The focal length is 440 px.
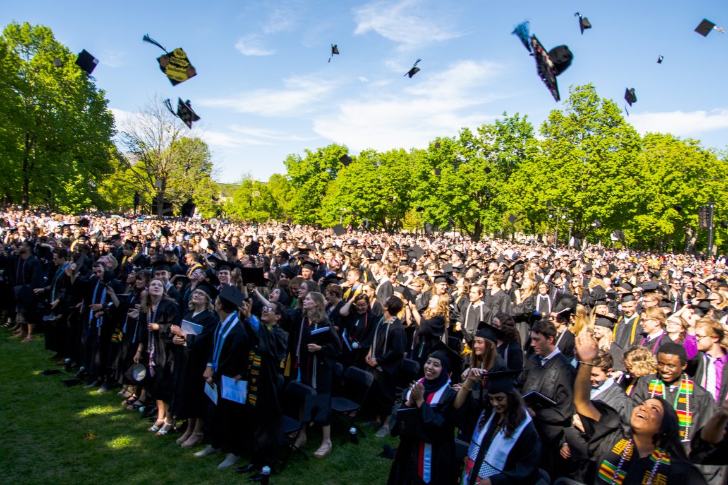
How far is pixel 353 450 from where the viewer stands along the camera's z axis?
557 cm

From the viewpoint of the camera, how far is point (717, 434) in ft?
6.46

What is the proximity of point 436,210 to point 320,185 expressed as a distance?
20.7m

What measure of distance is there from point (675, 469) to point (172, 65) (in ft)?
43.6

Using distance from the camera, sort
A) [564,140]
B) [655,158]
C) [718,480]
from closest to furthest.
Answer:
1. [718,480]
2. [564,140]
3. [655,158]

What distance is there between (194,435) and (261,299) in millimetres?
1885

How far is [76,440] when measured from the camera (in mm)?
5355

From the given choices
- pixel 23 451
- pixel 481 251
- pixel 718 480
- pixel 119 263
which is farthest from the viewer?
pixel 481 251

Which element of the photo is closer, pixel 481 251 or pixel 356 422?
pixel 356 422

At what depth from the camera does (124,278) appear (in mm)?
10508

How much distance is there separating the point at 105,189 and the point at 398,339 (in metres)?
49.8

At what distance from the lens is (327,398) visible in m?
5.51

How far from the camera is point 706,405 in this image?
367 centimetres

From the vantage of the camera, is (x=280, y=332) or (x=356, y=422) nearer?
(x=280, y=332)

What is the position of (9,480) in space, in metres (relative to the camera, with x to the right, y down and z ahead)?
(-3.65, 2.45, 4.54)

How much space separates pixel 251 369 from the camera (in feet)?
15.7

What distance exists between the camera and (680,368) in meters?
3.75

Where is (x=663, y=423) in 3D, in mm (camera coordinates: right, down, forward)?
(1765, 1068, 2602)

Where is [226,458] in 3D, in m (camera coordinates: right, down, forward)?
(-1.56, 2.46, 5.01)

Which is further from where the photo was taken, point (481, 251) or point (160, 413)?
point (481, 251)

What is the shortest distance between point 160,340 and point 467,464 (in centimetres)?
442

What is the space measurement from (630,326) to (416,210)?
40.4m

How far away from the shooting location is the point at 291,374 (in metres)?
6.00
